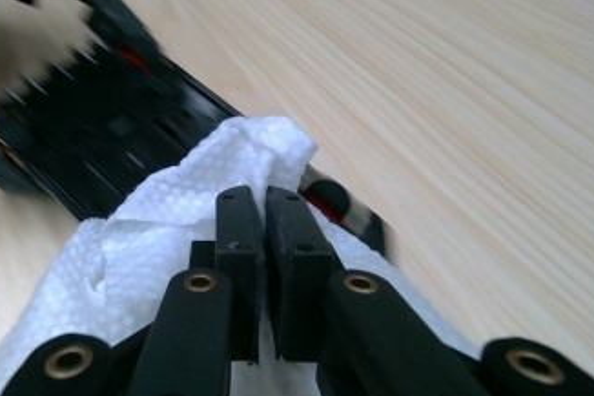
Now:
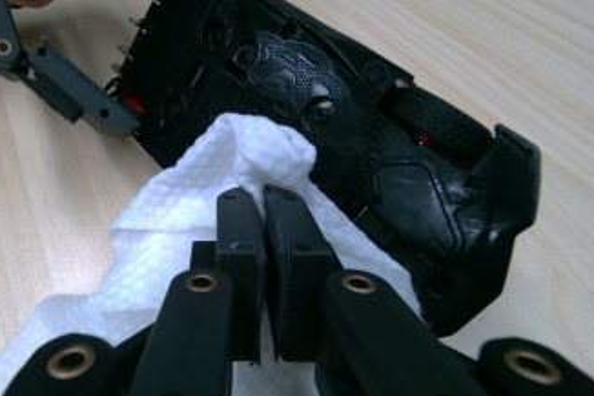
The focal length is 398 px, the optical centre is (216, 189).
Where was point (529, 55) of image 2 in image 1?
[443, 98]
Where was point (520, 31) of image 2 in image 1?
[436, 73]
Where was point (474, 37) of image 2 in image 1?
[395, 77]
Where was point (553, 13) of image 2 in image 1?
[465, 56]
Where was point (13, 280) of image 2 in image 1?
out of view
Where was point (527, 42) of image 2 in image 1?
[442, 84]
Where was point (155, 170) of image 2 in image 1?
[73, 217]
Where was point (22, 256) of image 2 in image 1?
out of view
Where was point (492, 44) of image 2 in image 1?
[411, 85]
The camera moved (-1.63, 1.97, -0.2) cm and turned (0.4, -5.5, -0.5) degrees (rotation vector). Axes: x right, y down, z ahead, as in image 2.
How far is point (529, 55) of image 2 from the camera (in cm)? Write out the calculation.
Same point in image 1: (443, 98)
Lens distortion: small
Without the rotation = (443, 98) rotated by (-0.4, 5.5, 0.5) degrees = (497, 98)
Disparity in y = 98 - 55 = 43 px
Pixels from centre = 98 - 189 = -91 px
Depth = (focal length * move down - pixels from centre * move ahead) / disparity = (398 * 1.97 - (-91) * (-0.2)) / 43 = (784.06 - 18.2) / 43 = 765.86 / 43 = 17.8 cm
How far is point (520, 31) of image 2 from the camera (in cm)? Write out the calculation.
Same point in image 1: (436, 73)
Lens distortion: small
Without the rotation = (436, 73) rotated by (-0.4, 5.5, 0.5) degrees = (489, 71)
Disparity in y = 71 - 31 = 40 px
Pixels from centre = 71 - 189 = -118 px
Depth = (focal length * move down - pixels from centre * move ahead) / disparity = (398 * 1.97 - (-118) * (-0.2)) / 40 = (784.06 - 23.6) / 40 = 760.46 / 40 = 19.0 cm
